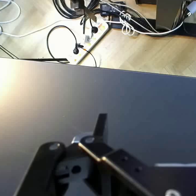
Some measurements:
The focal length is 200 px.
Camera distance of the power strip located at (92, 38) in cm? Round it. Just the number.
136

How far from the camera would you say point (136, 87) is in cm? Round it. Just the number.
45

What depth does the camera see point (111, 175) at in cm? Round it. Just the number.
9

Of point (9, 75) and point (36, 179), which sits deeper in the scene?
point (9, 75)

